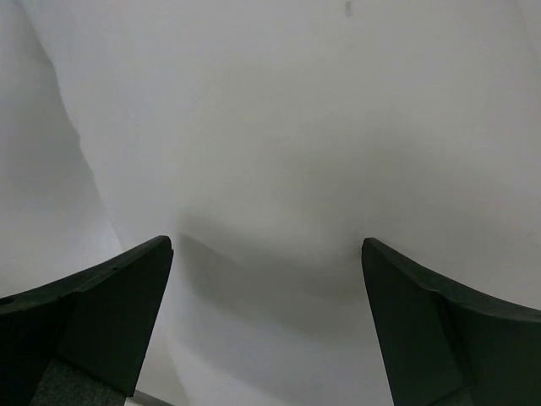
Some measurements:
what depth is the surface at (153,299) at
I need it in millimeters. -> Approximately 128mm.
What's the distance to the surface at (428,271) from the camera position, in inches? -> Around 4.0in.
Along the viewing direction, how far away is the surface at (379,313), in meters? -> 0.122m from the camera.
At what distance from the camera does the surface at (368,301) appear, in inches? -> Estimated at 5.5in.
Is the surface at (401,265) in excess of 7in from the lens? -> No.
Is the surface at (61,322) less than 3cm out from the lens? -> No.
